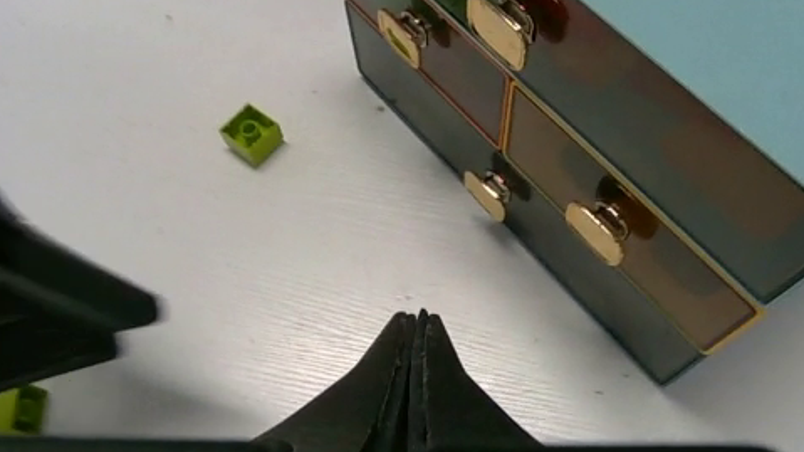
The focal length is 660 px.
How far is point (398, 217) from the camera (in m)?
0.477
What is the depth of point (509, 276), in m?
0.458
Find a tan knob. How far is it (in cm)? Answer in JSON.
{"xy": [490, 192], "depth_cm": 42.3}
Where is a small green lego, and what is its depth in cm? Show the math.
Location: (252, 133)
Opposite edges: (234, 116), (270, 153)
Apparent size = √((270 - 234)² + (153 - 116)²) = 52 px
Physical size ≈ 3.9 cm
Distance from the camera = focal length · physical size / apparent size = 660 · 3.9 / 52 = 49.5 cm
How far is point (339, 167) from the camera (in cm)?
49.5
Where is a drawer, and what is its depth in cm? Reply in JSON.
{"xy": [600, 288], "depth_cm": 40.7}
